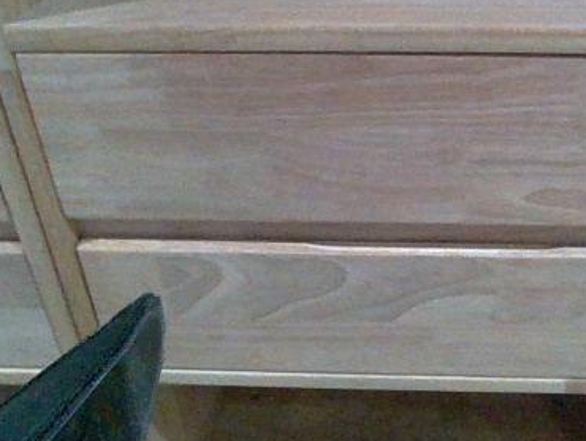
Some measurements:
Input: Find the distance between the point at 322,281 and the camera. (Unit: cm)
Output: 50.5 centimeters
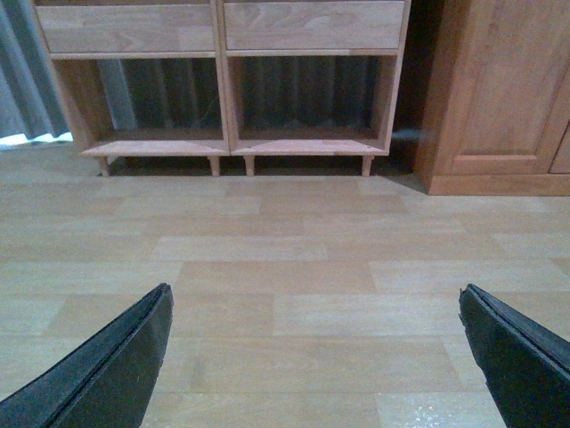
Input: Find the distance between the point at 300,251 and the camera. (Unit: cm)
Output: 97.8 centimeters
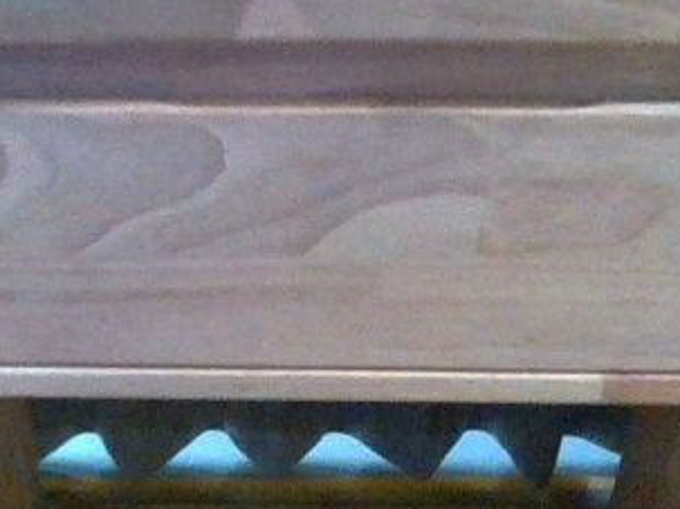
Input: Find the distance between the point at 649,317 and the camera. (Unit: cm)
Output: 44.3 centimeters
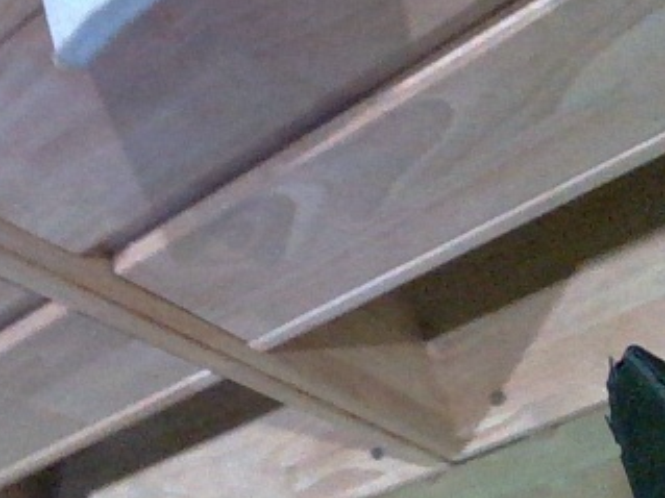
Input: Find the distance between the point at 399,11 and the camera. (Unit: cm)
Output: 36.1 centimeters
